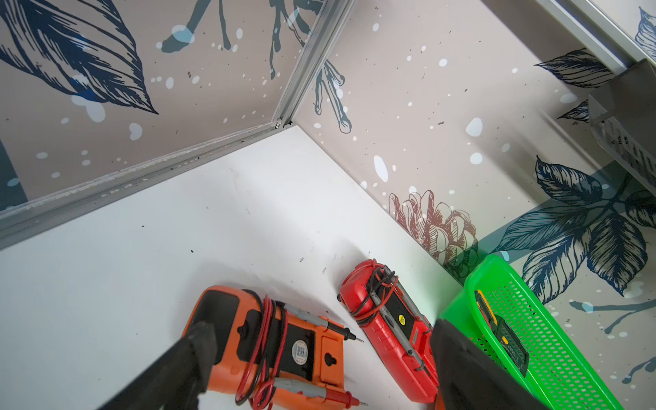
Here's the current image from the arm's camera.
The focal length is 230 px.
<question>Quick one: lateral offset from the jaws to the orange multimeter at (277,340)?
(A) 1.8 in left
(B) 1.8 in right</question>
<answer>(A) 1.8 in left</answer>
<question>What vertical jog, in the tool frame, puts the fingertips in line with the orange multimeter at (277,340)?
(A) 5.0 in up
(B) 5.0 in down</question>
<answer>(B) 5.0 in down</answer>
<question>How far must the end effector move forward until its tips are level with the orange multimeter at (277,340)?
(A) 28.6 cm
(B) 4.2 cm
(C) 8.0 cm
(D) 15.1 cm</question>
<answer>(C) 8.0 cm</answer>
